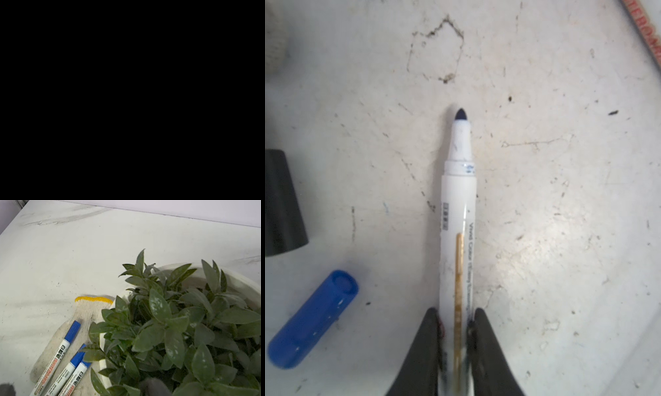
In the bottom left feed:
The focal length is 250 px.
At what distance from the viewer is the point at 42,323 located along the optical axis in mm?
480

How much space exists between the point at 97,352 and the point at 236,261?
0.995 ft

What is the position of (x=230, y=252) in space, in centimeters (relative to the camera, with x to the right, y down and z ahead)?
(15.8, -7.4, 45.8)

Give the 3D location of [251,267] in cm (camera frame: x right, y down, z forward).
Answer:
(18.1, -4.9, 43.8)

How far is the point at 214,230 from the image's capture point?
0.488 meters

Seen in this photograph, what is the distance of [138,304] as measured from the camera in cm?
23.1

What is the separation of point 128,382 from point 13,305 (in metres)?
0.379

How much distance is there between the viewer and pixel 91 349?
248 millimetres

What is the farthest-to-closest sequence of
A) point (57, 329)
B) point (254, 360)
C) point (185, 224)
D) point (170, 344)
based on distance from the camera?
1. point (185, 224)
2. point (57, 329)
3. point (254, 360)
4. point (170, 344)

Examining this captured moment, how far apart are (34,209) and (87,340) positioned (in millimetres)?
444

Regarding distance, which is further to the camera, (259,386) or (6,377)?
(6,377)

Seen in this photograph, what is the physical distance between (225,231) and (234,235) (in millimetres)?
16

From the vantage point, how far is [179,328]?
19.4cm

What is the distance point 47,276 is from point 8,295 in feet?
0.330

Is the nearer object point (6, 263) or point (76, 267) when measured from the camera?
point (76, 267)

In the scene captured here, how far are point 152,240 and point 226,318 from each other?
0.325 meters

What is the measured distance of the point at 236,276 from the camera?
0.892ft

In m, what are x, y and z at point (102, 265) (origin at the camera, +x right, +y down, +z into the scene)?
(-0.059, -0.062, 0.511)

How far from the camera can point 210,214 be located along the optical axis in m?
0.486

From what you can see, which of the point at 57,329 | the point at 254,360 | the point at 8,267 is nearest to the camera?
the point at 254,360

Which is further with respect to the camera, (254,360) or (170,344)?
(254,360)

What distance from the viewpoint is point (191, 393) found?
0.192m

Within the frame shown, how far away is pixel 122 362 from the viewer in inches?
9.92
